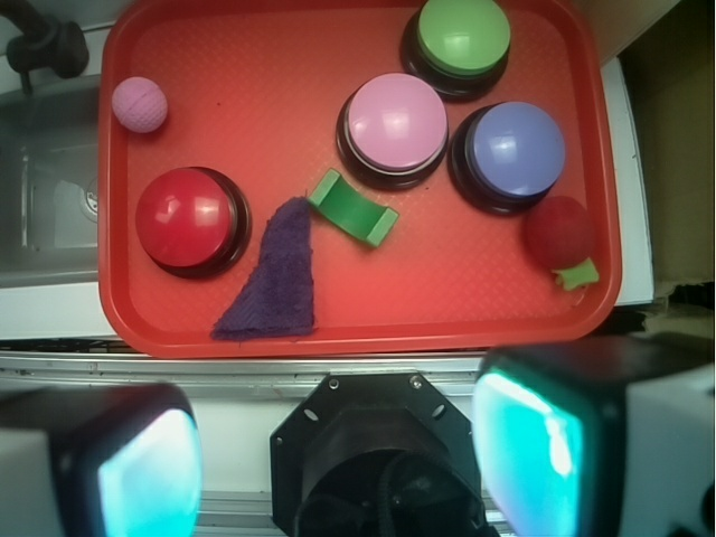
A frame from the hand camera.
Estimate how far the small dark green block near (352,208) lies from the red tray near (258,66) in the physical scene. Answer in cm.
The distance is about 14.2 cm.

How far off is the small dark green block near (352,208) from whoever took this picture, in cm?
27.9 cm.

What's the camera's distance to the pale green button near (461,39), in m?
Close to 0.266 m.

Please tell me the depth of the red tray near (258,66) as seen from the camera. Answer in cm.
Approximately 29.3 cm.

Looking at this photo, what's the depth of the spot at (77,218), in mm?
Its depth is about 289 mm.

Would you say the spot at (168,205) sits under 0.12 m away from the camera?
No

